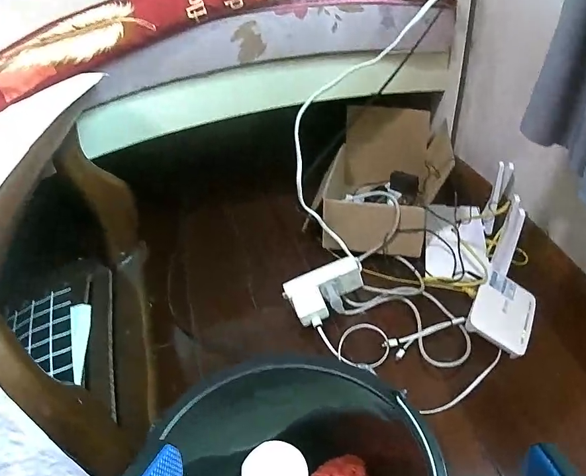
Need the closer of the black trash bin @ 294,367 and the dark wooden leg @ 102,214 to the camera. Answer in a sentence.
That's the black trash bin.
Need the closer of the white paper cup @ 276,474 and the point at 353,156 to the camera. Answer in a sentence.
That's the white paper cup @ 276,474.
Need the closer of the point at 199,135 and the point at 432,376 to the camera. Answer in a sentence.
That's the point at 432,376.
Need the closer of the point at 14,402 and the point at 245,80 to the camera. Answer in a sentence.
That's the point at 14,402.
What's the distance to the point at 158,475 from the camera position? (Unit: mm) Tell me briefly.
89 millimeters or so.
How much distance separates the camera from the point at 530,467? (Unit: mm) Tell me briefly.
Estimated at 82 millimeters.
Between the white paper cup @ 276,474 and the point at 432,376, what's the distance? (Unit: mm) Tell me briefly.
Best guess: 313 millimeters.
